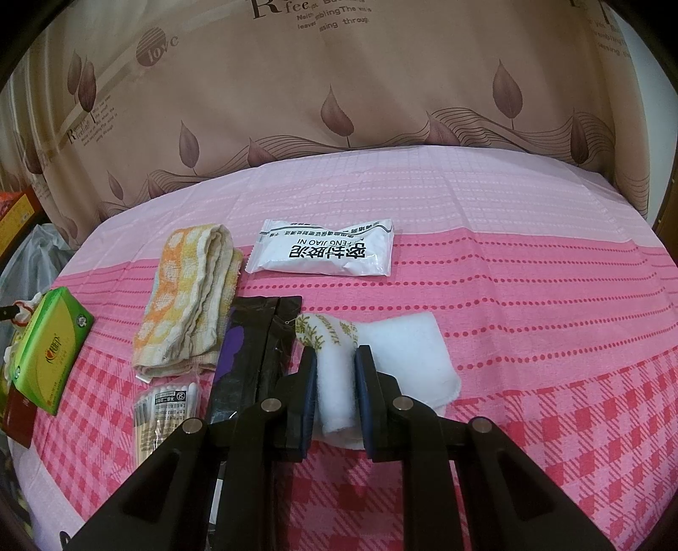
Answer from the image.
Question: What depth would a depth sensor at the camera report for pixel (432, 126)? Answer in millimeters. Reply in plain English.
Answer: Approximately 298 mm.

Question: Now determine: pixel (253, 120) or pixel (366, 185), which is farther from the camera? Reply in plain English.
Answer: pixel (253, 120)

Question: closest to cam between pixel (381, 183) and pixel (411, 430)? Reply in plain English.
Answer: It's pixel (411, 430).

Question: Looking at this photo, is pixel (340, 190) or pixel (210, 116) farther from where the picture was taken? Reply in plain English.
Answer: Pixel (210, 116), it's more distant.

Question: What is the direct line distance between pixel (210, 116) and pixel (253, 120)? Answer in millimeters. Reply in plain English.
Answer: approx 82 mm

